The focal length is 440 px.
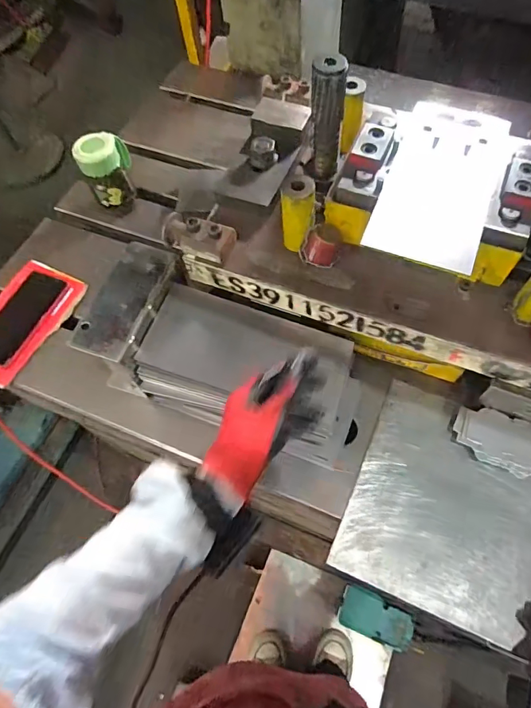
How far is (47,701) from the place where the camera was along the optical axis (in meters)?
0.308

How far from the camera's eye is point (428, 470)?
0.571 m

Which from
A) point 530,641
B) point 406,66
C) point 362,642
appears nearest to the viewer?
point 530,641

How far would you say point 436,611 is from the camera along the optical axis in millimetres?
502

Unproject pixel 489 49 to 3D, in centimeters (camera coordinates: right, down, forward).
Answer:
(86.2, -117.2, 160.4)

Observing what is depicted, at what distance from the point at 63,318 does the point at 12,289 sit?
0.103 m

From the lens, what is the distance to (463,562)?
1.723 feet

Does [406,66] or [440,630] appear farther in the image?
[406,66]

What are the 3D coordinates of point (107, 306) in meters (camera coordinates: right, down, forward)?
(-0.201, -0.063, 0.584)

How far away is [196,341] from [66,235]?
40.0 centimetres

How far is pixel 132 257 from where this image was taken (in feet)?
2.023

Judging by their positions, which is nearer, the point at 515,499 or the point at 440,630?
the point at 515,499

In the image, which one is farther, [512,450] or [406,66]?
[406,66]

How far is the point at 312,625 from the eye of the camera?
47.65 inches

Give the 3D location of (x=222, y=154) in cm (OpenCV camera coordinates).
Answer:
(-8.5, -41.2, 90.5)

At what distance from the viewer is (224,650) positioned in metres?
1.231

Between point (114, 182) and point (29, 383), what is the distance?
37.9 cm

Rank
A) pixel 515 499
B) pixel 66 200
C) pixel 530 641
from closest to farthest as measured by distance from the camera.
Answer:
pixel 530 641 < pixel 515 499 < pixel 66 200

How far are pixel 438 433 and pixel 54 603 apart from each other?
465 mm

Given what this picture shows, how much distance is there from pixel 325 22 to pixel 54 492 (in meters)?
1.656

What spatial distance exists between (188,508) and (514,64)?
6.487 ft

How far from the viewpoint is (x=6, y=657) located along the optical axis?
30.4cm

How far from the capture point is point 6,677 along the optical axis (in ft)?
0.974
